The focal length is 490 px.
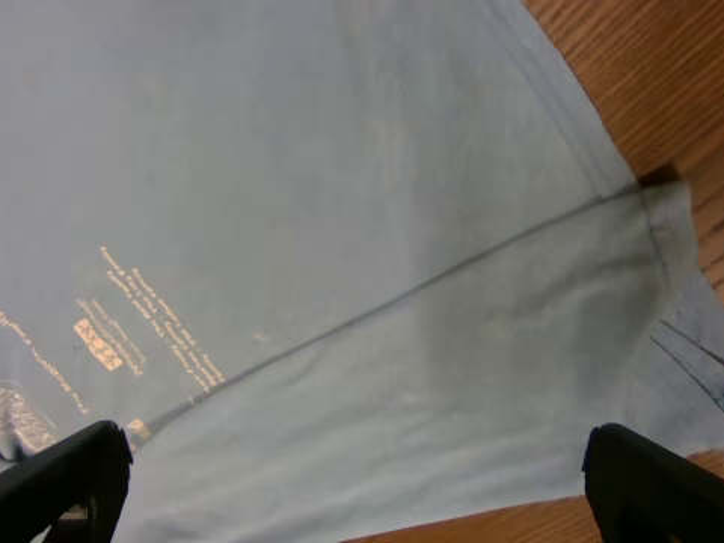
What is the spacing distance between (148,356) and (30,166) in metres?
0.138

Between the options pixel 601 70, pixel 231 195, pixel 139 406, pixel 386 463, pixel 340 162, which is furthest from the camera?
pixel 139 406

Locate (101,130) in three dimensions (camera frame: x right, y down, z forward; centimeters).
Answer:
(-14.5, -7.9, 26.9)

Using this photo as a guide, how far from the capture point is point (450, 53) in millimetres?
200

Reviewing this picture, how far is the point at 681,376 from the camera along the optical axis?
0.215 meters

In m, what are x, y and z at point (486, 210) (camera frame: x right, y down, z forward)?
(0.055, -0.027, 0.218)

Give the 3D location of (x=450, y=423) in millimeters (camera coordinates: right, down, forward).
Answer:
(47, 81, 263)

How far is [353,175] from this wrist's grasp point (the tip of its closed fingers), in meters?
0.158

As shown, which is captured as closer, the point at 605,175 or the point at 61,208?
the point at 605,175

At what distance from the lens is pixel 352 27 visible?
0.209 m

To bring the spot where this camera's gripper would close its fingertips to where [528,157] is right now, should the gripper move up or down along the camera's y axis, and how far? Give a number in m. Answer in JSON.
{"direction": "up", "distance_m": 0.082}

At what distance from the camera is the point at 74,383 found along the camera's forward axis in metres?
0.356

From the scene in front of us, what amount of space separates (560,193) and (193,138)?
0.592 ft

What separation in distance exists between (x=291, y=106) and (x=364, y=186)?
51 mm

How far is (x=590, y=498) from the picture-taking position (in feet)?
0.311

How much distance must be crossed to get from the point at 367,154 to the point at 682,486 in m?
0.183

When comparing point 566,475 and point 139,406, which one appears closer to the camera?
point 566,475

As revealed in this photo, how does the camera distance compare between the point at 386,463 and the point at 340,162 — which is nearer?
the point at 340,162

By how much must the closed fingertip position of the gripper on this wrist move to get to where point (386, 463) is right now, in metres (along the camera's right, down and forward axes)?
(0.016, 0.078, 0.192)

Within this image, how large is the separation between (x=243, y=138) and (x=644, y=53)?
0.576ft

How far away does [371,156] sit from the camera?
22.6 centimetres

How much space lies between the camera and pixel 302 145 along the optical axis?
0.235m

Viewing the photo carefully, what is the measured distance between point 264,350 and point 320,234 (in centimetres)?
8.4

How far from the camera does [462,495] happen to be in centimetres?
27.7

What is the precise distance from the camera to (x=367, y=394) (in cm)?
27.4

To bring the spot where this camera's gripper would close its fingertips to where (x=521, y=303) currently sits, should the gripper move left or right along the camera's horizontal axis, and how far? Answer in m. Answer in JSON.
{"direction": "right", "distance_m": 0.075}

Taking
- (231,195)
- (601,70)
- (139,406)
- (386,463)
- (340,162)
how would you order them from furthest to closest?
(139,406) → (386,463) → (231,195) → (340,162) → (601,70)
